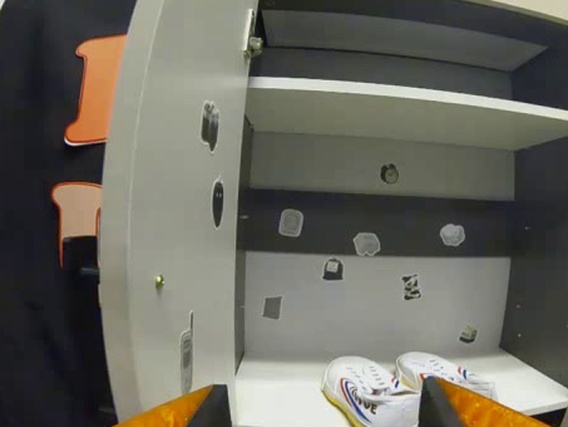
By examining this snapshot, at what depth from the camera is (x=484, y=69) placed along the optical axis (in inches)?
27.58

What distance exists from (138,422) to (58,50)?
3.767 ft

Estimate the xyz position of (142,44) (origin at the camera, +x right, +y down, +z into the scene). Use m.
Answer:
(-0.067, -0.087, 0.162)

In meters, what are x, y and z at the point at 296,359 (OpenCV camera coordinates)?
(0.018, 0.297, 0.674)

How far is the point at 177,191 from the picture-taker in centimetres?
22.2

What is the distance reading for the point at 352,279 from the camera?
713 millimetres

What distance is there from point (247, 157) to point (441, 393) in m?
0.59

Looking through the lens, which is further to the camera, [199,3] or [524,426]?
[199,3]

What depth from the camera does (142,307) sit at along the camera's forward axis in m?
0.17

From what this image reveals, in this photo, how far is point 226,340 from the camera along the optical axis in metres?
0.38

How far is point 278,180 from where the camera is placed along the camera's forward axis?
719 millimetres

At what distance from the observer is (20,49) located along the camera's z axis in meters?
0.88

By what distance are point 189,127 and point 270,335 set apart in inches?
22.59

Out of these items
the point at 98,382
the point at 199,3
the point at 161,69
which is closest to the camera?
the point at 161,69

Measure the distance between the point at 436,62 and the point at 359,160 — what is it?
0.929 ft

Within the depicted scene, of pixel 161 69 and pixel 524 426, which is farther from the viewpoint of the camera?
pixel 161 69

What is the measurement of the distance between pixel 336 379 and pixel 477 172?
1.658ft

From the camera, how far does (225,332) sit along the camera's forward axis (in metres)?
0.37

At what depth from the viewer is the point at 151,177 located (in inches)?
7.16

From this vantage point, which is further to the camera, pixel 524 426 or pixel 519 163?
pixel 519 163

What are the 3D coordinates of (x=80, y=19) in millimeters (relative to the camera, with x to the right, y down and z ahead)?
(-599, -617, 919)

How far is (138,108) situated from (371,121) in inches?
19.16

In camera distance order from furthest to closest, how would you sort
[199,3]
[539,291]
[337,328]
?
[337,328], [539,291], [199,3]
